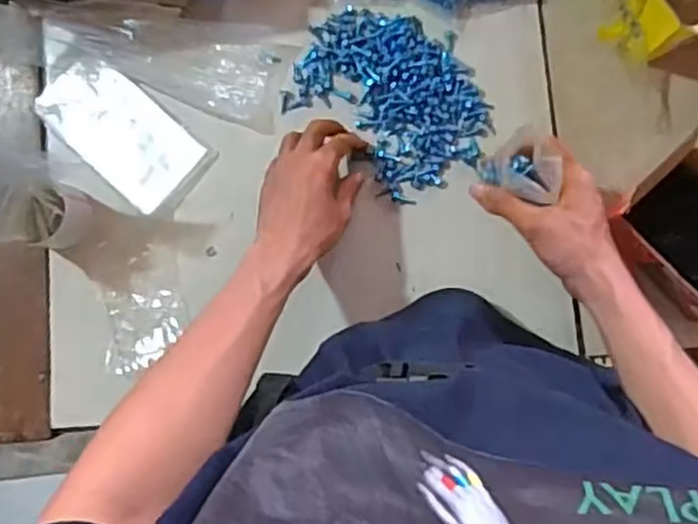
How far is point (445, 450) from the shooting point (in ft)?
1.05

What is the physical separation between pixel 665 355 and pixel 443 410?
0.651ft

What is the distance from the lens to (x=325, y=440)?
300mm

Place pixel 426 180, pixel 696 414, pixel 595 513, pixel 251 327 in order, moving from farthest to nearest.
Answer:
1. pixel 426 180
2. pixel 251 327
3. pixel 696 414
4. pixel 595 513

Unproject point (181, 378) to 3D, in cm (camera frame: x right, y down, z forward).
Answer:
(-9.8, 6.7, 43.4)

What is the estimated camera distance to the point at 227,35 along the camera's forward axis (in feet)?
2.18

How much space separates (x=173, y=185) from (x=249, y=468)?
0.43m

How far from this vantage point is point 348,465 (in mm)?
295

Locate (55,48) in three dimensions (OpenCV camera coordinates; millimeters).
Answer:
(-275, -202, 667)

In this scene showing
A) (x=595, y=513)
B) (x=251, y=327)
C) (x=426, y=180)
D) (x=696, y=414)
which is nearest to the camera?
(x=595, y=513)

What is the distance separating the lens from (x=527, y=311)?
638 millimetres

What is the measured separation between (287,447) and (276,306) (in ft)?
0.76

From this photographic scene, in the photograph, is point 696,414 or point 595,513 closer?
point 595,513

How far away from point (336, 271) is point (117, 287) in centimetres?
20.0

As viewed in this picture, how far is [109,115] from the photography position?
66.0cm

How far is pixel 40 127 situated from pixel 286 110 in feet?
0.77

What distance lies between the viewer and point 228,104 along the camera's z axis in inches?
25.79

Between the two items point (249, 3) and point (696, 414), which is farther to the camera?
point (249, 3)

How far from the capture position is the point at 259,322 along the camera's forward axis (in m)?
0.50

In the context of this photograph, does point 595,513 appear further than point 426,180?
No

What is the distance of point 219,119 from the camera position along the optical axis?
658mm

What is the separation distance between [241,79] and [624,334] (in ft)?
1.31

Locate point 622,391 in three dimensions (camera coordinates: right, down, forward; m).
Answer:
(0.181, 0.084, 0.483)
